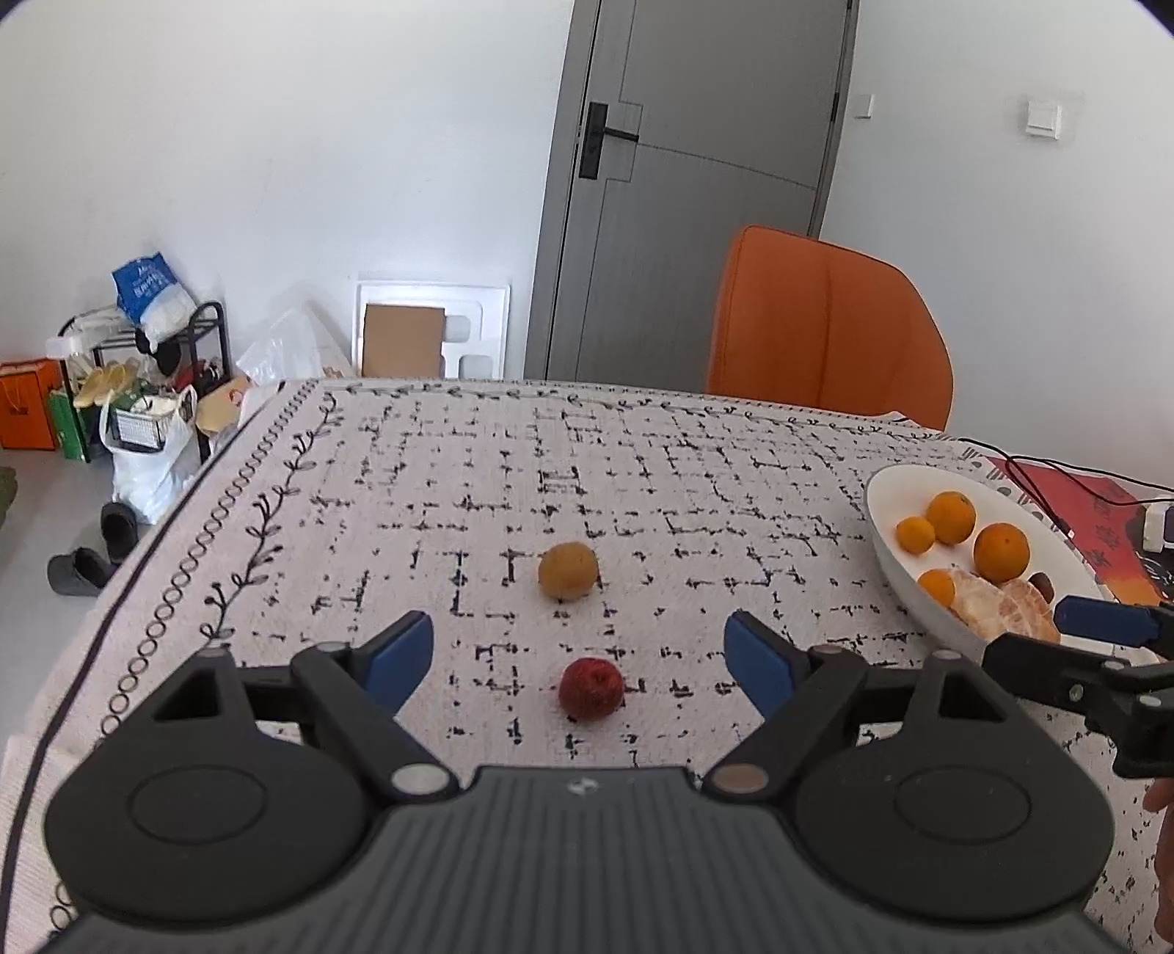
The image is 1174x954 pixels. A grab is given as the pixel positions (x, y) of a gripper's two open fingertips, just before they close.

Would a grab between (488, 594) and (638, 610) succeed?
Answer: No

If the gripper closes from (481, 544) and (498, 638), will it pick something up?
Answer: No

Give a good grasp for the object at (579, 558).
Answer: [[506, 585], [626, 583]]

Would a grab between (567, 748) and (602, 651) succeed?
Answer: Yes

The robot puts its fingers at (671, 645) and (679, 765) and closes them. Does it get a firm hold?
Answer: No

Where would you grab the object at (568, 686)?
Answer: [[532, 682], [646, 709]]

